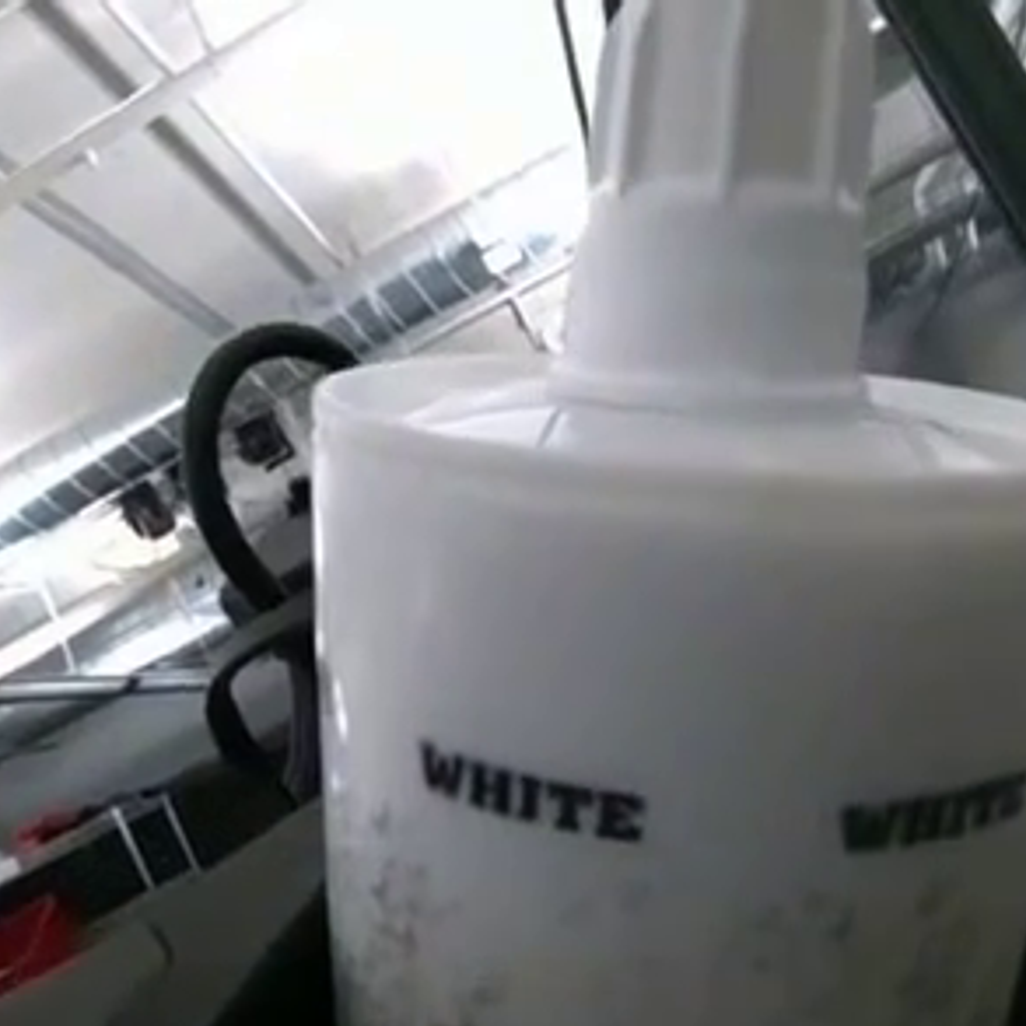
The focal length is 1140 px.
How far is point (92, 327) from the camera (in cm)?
416.4
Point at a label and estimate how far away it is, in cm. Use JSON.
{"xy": [509, 793], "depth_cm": 6.4}
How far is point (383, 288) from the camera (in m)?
4.534
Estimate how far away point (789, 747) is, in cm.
6.0
